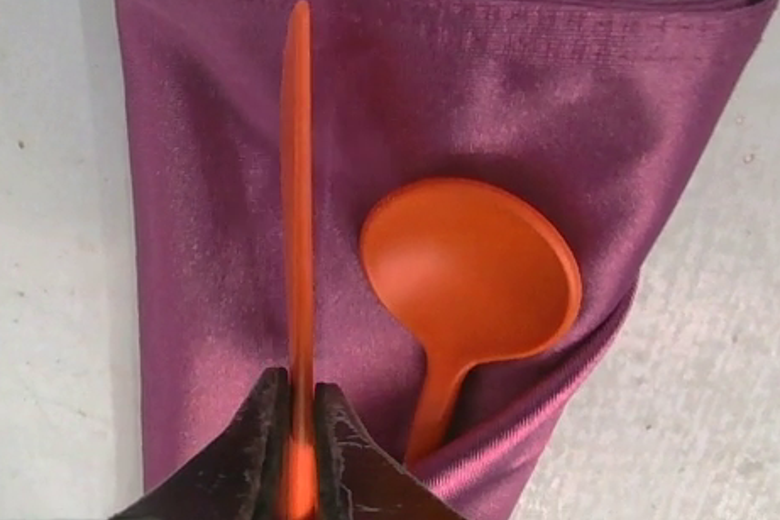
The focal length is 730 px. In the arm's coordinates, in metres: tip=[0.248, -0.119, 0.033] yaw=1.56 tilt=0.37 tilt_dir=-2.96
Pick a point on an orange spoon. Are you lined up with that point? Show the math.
Orange spoon: pixel (472, 271)
Where the gripper would land: (311, 336)
Error right in the picture ≈ 0.032 m
Error up in the picture ≈ 0.031 m
Picture right, in the arm's axes = (cos(yaw), sin(yaw)) = (cos(1.56), sin(1.56)) = (0.011, 1.000)
Picture up, in the arm's axes = (-sin(yaw), cos(yaw)) = (-1.000, 0.011)
Move = error right × picture right + error up × picture up = 0.032 × (0.011, 1.000) + 0.031 × (-1.000, 0.011) = (-0.031, 0.032) m
Goal = tip + move = (0.248, -0.119) + (-0.031, 0.032) = (0.217, -0.087) m
Length of the move = √((-0.031)² + 0.032²) = 0.045 m
Lined up (within 0.02 m)? 0.045 ≥ 0.02, so no
